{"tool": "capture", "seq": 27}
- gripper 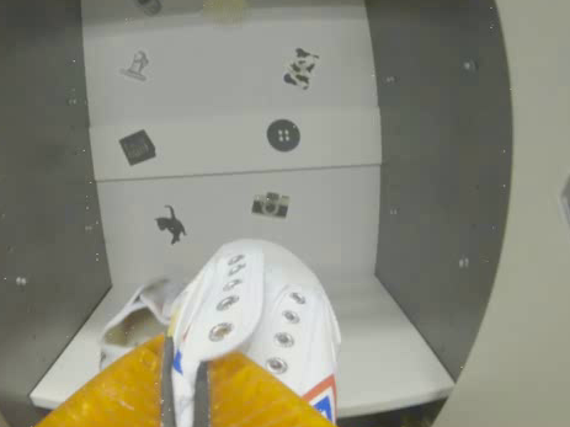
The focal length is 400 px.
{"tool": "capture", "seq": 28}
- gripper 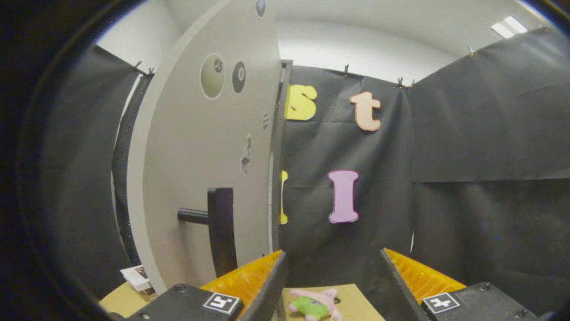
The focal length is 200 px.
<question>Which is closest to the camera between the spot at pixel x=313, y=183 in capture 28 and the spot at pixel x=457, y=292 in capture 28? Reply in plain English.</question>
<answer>Pretty sure it's the spot at pixel x=457, y=292 in capture 28.</answer>
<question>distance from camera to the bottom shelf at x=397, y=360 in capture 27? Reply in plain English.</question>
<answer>Roughly 14.0 inches from the viewpoint.</answer>
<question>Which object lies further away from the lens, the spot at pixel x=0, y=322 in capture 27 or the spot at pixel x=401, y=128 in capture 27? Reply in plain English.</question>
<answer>The spot at pixel x=401, y=128 in capture 27 is further.</answer>
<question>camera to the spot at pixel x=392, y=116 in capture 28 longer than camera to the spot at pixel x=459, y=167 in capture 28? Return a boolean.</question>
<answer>true</answer>
